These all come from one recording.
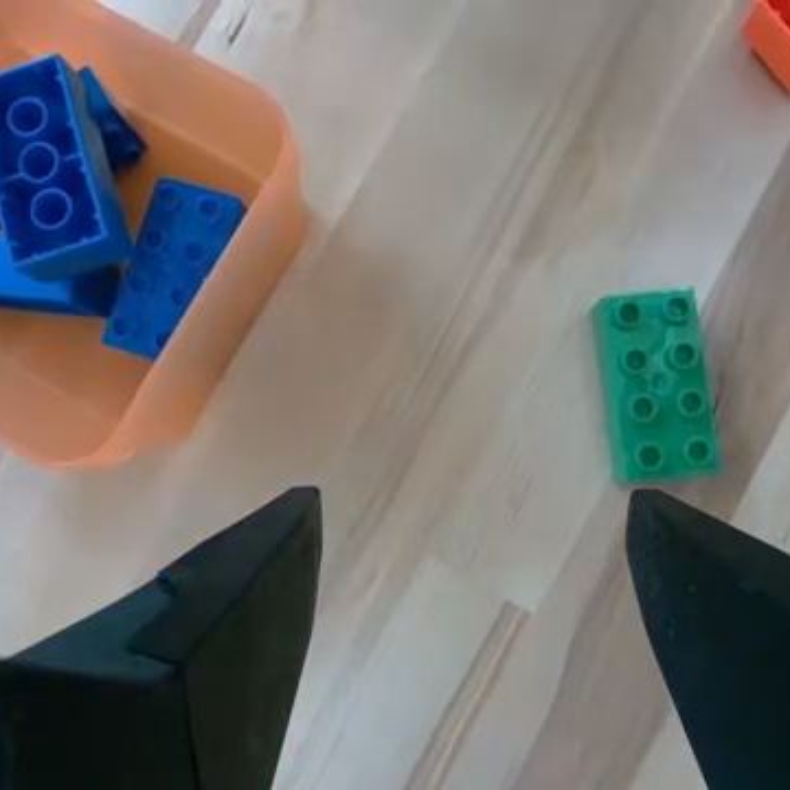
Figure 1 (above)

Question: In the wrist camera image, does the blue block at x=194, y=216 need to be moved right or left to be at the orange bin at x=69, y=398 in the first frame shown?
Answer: Left

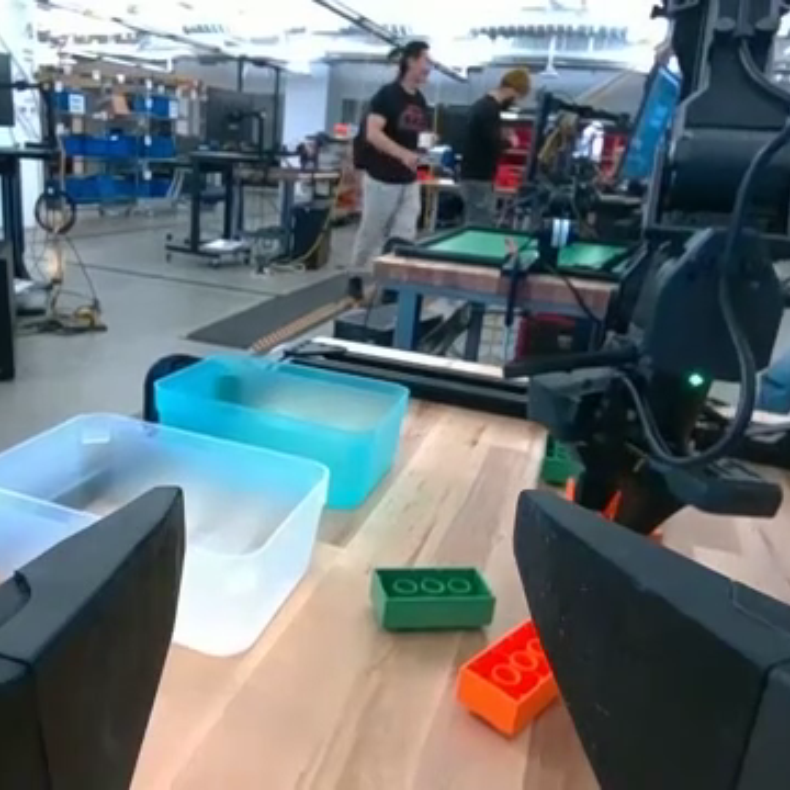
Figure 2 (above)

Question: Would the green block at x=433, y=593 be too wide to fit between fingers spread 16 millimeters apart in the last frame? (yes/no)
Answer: Yes

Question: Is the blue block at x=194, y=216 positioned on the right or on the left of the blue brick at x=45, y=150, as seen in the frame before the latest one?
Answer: Right

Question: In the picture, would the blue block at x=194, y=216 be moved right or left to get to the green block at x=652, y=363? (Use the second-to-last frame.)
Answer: Right

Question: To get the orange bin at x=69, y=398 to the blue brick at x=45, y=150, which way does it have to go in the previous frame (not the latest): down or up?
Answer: Up

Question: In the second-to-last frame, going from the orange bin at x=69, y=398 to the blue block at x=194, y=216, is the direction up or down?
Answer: Up

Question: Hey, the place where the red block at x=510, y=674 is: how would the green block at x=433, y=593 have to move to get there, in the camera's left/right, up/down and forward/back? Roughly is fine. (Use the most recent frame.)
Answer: 26 millimeters right / 23 millimeters down / 58 millimeters back

